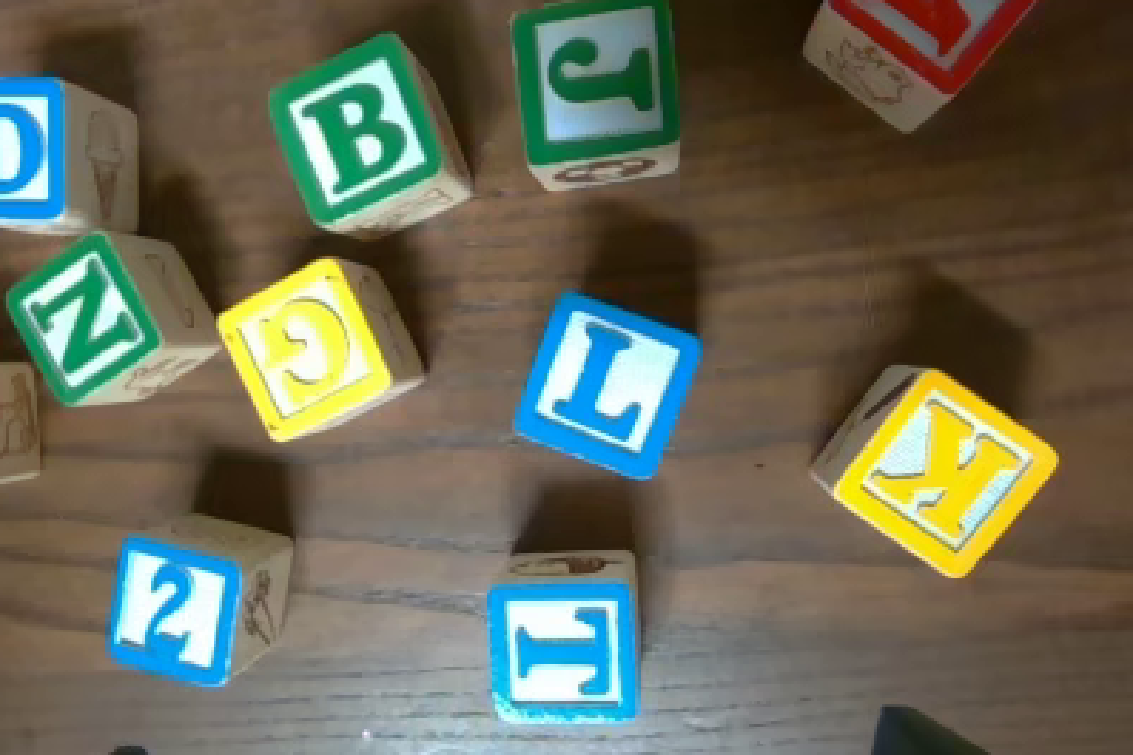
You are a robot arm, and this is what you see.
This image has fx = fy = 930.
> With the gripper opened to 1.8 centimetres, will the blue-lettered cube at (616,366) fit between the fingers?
No.
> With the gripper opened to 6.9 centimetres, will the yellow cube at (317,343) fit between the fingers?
Yes.
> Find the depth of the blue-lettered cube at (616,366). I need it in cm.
Estimated at 18.2 centimetres.
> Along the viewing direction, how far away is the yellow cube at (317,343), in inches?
Estimated at 7.6 inches.
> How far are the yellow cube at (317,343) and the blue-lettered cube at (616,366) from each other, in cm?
About 6.2 centimetres, straight-line.
